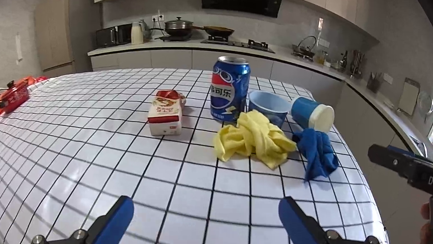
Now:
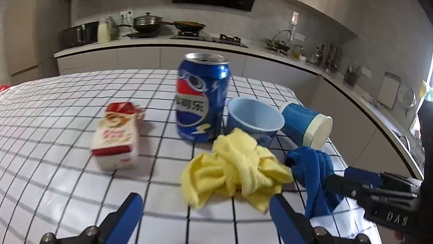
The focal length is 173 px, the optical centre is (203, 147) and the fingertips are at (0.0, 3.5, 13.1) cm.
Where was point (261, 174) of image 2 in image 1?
[270, 139]
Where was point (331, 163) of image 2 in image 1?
[329, 141]
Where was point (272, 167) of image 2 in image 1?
[279, 137]
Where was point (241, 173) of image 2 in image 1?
[254, 135]
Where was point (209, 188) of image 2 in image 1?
[233, 146]
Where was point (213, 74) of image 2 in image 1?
[238, 70]
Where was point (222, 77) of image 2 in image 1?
[244, 73]
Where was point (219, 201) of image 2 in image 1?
[239, 158]
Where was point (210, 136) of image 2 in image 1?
[235, 117]
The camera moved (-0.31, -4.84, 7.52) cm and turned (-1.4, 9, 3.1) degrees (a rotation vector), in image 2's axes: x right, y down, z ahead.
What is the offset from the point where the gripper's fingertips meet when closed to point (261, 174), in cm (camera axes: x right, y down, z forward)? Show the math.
Same point in image 1: (270, 139)
Lens distortion: too large to triangulate
Depth by eye ≈ 16.2 cm
Right of the camera ≈ 5.7 cm
Down from the camera ≈ 2.6 cm
Offset = (right, down, depth) - fingertips = (5.7, 2.6, 16.2) - (0.0, 3.5, 13.1) = (5.7, -0.9, 3.1) cm
Would closing now pinch that exact spot? no
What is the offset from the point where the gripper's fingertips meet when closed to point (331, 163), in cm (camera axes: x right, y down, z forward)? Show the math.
Same point in image 1: (329, 141)
Lens distortion: large, but it has little effect on this depth
With the camera's turn undone = (329, 141) rotated by (1.4, -9, -3.1) degrees = (291, 132)
Parallax in x = 291 - 331 = -40 px
Pixels from centre = 291 - 203 = 88 px
Depth = (focal length * move right - pixels from centre * move ahead) / parallax = (173 * (-0.31) - 88 * 7.52) / (-40) = (-53.63 - 661.76) / (-40) = -715.39 / (-40) = 17.9 cm
Right of the camera ≈ 16.7 cm
Down from the camera ≈ 2.0 cm
Offset = (right, down, depth) - fingertips = (16.7, 2.0, 17.9) - (0.0, 3.5, 13.1) = (16.7, -1.5, 4.8) cm
Would closing now pinch that exact spot? no
